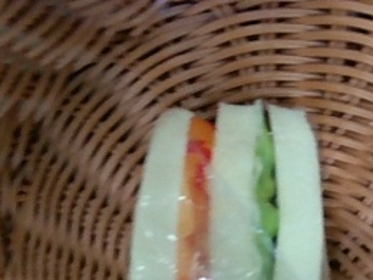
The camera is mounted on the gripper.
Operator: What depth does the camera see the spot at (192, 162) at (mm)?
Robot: From the viewpoint of this photo, the spot at (192, 162) is 154 mm away.
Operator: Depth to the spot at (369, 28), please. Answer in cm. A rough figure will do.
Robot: The depth of the spot at (369, 28) is 17 cm.
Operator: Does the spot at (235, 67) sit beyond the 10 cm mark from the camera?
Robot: yes
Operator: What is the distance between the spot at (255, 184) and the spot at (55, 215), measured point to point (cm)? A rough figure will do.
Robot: Measured point to point, the spot at (255, 184) and the spot at (55, 215) are 9 cm apart.
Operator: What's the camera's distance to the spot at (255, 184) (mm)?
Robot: The camera is separated from the spot at (255, 184) by 147 mm.
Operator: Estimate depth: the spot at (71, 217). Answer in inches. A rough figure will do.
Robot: From the lens, the spot at (71, 217) is about 8 in away.
